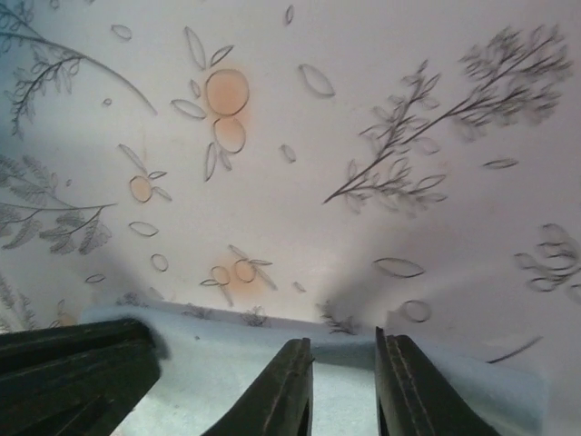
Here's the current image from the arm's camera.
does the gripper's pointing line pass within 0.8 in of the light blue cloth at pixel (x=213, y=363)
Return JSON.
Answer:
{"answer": false}
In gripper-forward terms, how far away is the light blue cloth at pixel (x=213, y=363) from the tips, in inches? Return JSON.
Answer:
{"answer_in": 0.6}
